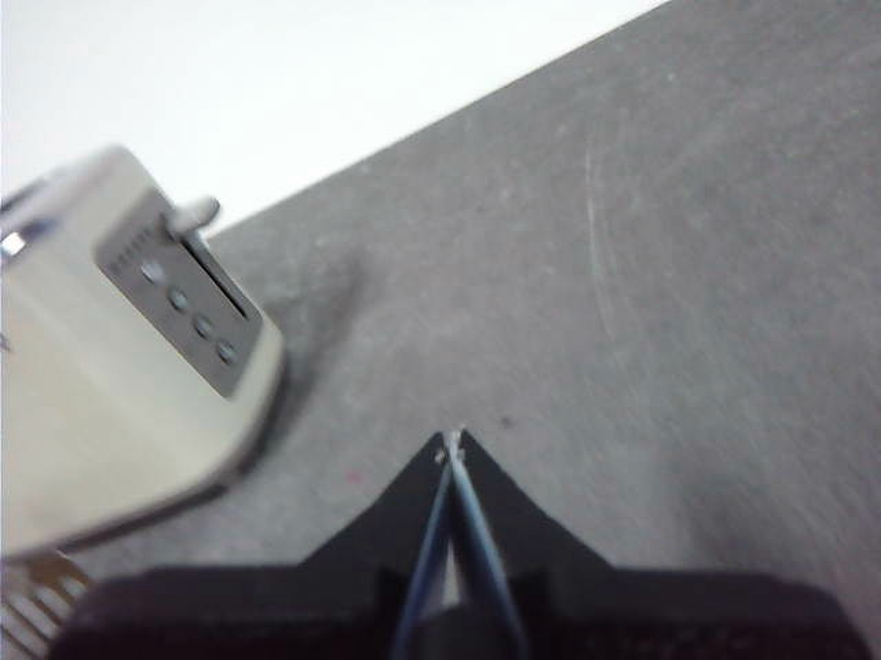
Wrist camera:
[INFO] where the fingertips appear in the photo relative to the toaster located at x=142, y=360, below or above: below
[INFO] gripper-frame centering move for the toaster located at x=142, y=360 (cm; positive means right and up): (-16.0, -6.1)
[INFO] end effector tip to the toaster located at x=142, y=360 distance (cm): 25.7
